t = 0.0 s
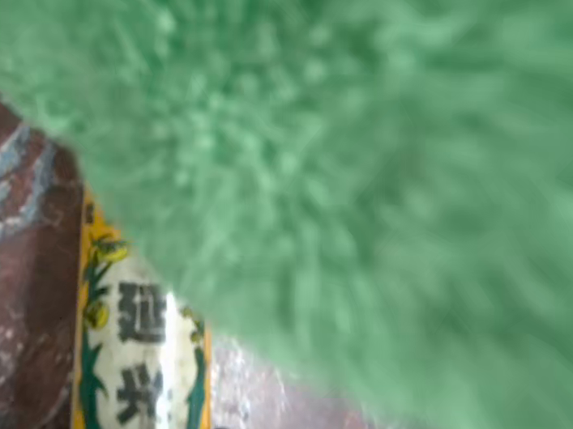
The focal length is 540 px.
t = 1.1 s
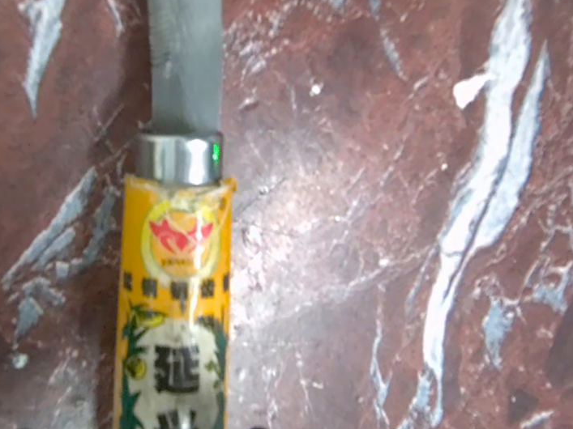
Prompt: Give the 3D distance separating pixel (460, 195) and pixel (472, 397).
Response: About 49 mm, straight-line.

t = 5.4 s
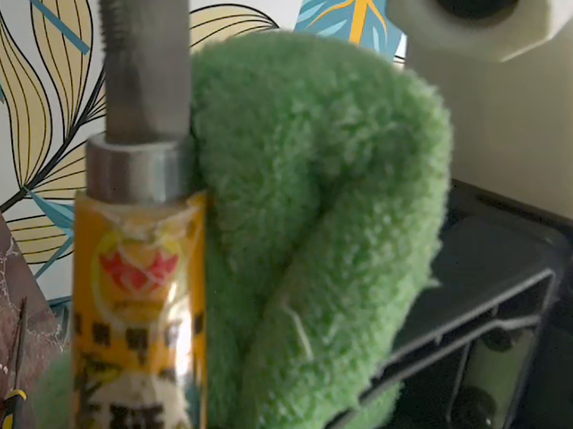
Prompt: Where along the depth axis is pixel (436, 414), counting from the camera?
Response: It's about 154 mm away.

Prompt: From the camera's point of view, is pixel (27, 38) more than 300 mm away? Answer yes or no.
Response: yes

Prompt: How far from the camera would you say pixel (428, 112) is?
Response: Roughly 77 mm from the viewpoint.

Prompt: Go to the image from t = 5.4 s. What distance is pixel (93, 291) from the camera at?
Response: Estimated at 65 mm.

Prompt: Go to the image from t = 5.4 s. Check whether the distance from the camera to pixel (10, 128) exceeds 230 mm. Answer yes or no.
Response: yes

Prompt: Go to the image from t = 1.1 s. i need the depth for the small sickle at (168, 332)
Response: 97 mm, roughly.

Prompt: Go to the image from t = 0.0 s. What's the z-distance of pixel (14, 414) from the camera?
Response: 93 mm or so.

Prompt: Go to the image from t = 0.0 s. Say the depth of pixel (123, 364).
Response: It's about 80 mm away.

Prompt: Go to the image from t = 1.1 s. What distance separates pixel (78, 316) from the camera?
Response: 111 mm.

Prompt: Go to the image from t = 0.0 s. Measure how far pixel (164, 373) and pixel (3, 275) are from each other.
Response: ~35 mm

